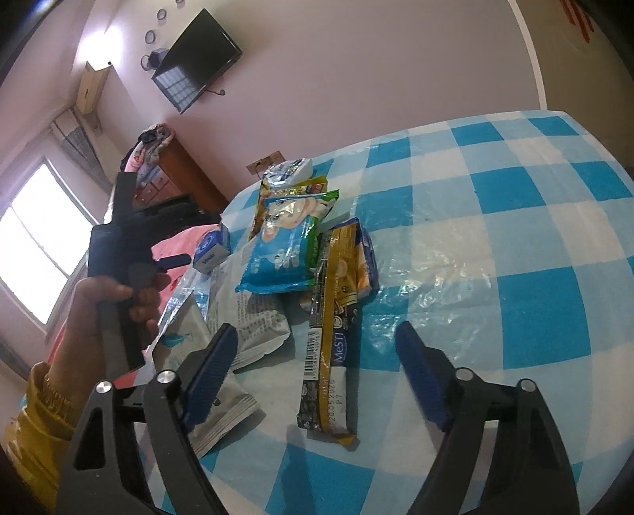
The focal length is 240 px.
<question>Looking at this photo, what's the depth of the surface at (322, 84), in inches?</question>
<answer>41.4</answer>
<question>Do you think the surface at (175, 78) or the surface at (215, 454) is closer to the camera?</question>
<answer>surface at (215, 454)</answer>
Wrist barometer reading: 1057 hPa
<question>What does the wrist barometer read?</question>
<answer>1057 hPa</answer>
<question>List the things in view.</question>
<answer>Packets, checkered table cover, gripper jaws, hand, black handheld device, window, wall-mounted screen, wooden furniture</answer>
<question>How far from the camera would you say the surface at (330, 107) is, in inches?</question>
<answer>45.6</answer>
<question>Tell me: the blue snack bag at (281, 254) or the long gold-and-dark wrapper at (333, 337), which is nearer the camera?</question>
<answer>long gold-and-dark wrapper</answer>
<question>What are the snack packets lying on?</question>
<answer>The snack packets are lying on a table covered with a checkered cloth.</answer>
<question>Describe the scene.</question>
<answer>A table with a blue and white checkered cover holds a pile of colorful packets, with two dark gripper jaws in the foreground. A hand in a yellow sleeve holds a black device on the left. Behind are a bright window, a wooden piece of furniture and a wall-mounted screen.</answer>
